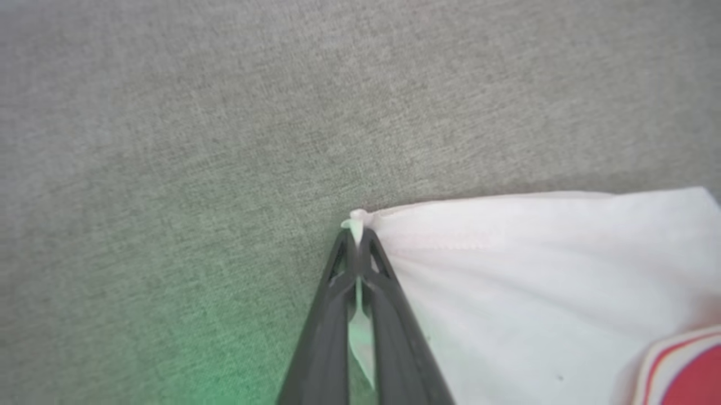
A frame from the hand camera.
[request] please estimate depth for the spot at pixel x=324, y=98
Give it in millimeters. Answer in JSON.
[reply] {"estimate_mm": 107}
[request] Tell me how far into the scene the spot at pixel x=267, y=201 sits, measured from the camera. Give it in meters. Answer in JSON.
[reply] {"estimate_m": 0.105}
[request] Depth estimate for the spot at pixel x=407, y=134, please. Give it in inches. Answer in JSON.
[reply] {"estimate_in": 4.4}
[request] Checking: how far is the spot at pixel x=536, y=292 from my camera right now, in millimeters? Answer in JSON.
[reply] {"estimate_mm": 109}
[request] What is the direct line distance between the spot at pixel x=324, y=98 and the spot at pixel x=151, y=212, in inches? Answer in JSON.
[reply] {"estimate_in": 3.0}
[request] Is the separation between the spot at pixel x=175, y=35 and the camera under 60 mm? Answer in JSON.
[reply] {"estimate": false}
